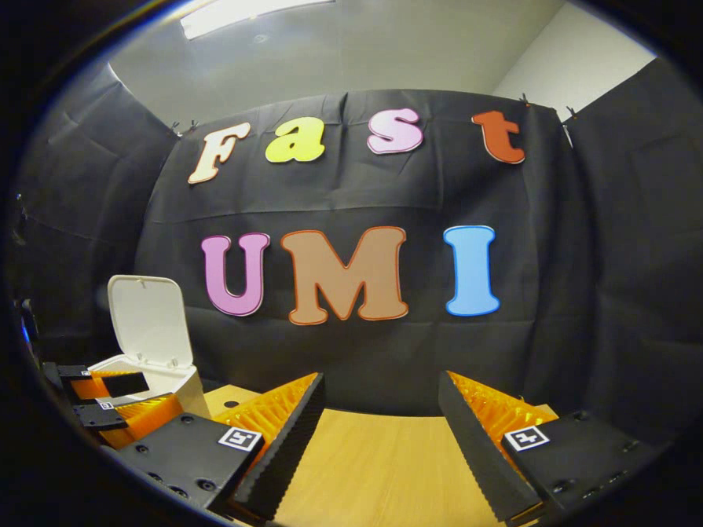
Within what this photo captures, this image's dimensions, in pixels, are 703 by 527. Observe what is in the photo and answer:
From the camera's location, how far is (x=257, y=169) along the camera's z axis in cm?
85.6

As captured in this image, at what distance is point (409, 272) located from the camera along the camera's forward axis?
707 millimetres

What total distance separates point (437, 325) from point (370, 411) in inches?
15.36

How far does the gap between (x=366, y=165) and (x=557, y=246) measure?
0.667 m

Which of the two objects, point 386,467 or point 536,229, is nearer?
point 386,467

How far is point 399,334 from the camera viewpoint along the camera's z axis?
70.0 cm

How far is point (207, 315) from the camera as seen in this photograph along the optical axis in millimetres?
826

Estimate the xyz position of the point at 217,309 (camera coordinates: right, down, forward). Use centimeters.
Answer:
(-47.5, 17.3, 81.4)

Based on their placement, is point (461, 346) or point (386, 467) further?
point (461, 346)

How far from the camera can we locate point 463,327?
659 mm

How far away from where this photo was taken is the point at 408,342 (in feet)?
2.272

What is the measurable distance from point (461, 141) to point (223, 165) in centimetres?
89.4

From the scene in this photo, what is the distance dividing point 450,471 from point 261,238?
0.889 metres

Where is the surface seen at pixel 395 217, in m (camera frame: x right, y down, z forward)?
(0.125, -0.151, 0.728)

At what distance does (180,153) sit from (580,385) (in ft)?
6.780

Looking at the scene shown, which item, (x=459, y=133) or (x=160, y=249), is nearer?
(x=459, y=133)

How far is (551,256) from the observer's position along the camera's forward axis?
1.986 feet

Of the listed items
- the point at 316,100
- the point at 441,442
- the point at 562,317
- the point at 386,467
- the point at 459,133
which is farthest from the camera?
the point at 316,100

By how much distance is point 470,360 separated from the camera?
2.109 ft

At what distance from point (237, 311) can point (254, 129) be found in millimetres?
821

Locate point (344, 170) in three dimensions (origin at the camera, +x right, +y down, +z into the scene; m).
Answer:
(-0.028, -0.350, 0.804)

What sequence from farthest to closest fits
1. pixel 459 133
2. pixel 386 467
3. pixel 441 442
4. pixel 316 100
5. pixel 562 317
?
1. pixel 316 100
2. pixel 459 133
3. pixel 562 317
4. pixel 441 442
5. pixel 386 467

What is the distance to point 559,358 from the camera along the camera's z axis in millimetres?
566
